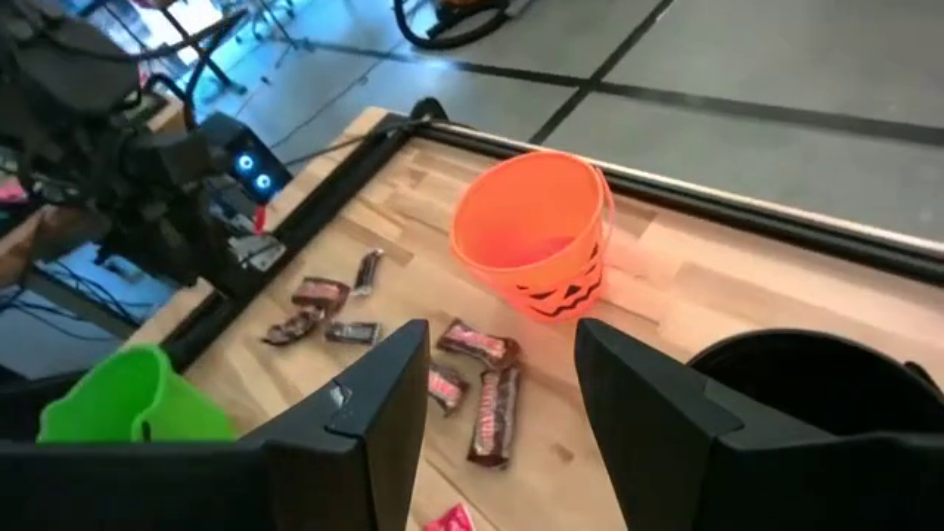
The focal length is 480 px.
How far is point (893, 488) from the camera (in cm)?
3.8
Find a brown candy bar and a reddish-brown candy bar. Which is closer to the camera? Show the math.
Brown candy bar: pixel (490, 449), depth ≈ 42.5 cm
Reddish-brown candy bar: pixel (447, 388), depth ≈ 47.3 cm
Depths: 42.5 < 47.3
Closer to the camera: brown candy bar
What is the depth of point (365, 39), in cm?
355.9
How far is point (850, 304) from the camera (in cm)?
39.2
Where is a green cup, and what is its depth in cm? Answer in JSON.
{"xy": [136, 396], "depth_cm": 54.7}
